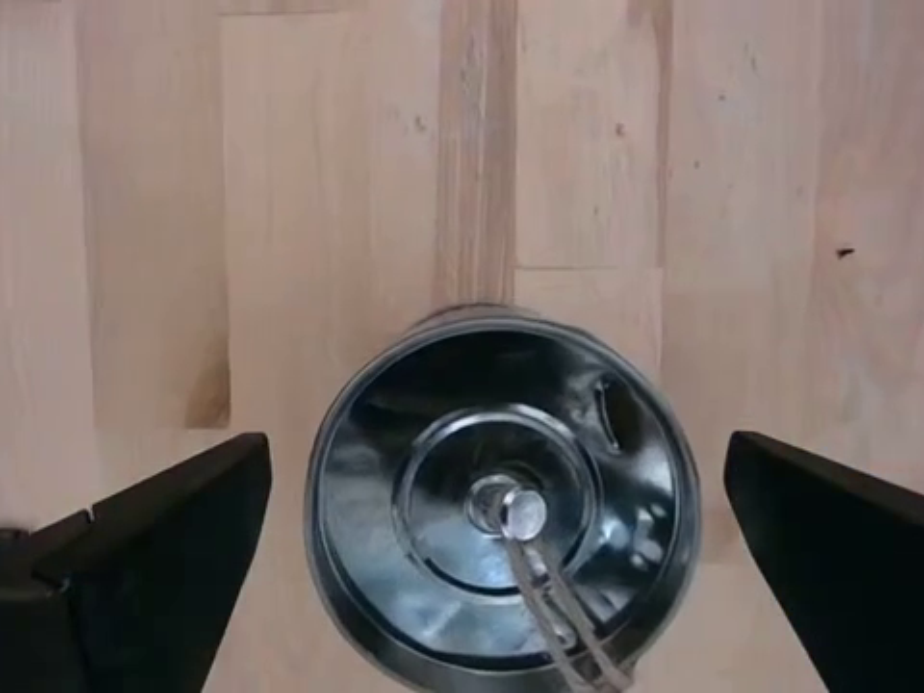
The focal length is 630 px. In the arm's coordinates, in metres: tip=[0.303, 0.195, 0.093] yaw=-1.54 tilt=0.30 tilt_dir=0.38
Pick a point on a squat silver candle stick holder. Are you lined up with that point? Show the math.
Squat silver candle stick holder: at (501, 505)
Where the gripper would land: (494, 450)
Offset right in the image ≈ 0.001 m
Offset up in the image ≈ -0.009 m
Image right, in the arm's axes = (cos(yaw), sin(yaw)) = (cos(-1.54), sin(-1.54)) = (0.031, -1.000)
Image up, in the arm's axes = (-sin(yaw), cos(yaw)) = (1.000, 0.031)
Move = offset right × image right + offset up × image up = 0.001 × (0.031, -1.000) + (-0.009) × (1.000, 0.031) = (-0.009, -0.001) m
New position = tip + move = (0.303, 0.195) + (-0.009, -0.001) = (0.294, 0.194) m
Length of the move = √((-0.009)² + (-0.001)²) = 0.009 m
Lined up (within 0.02 m)? 0.009 < 0.02, so yes
